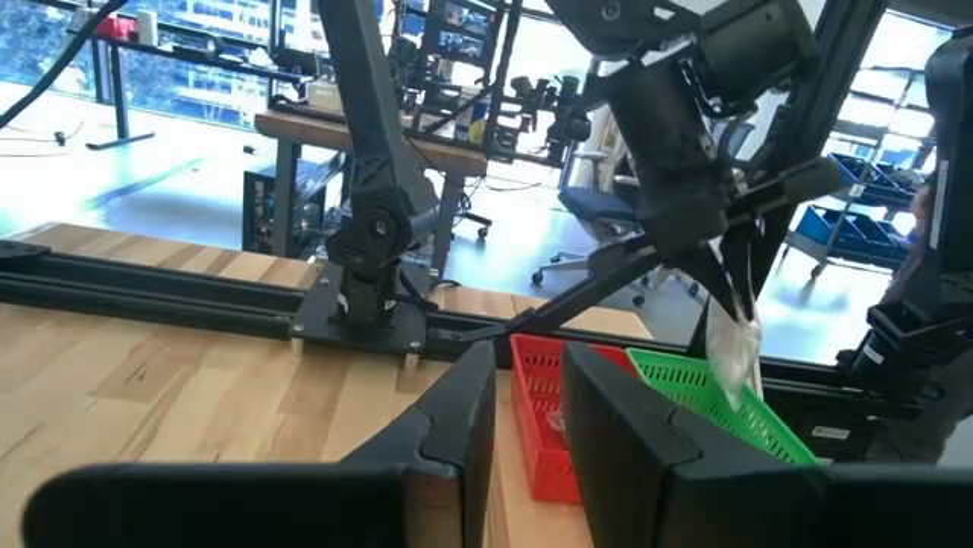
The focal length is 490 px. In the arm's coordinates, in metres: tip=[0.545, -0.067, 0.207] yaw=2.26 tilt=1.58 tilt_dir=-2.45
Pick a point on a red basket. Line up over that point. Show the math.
Red basket: at (549, 480)
Going straight down, the gripper lands: below the picture
Error right in the picture: about 0.066 m
Error up in the picture: about 0.180 m
Picture right, in the arm's axes = (cos(yaw), sin(yaw)) = (cos(2.26), sin(2.26)) = (-0.636, 0.772)
Picture up, in the arm's axes = (-sin(yaw), cos(yaw)) = (-0.772, -0.636)
Move = error right * picture right + error up * picture up = 0.066 * (-0.636, 0.772) + 0.180 * (-0.772, -0.636) = (-0.181, -0.064) m
Goal = tip + move = (0.545, -0.067) + (-0.181, -0.064) = (0.364, -0.131) m
Length of the move = sqrt((-0.181)^2 + (-0.064)^2) = 0.192 m
Lined up before the move (within 0.02 m)? 0.192 >= 0.02, so no
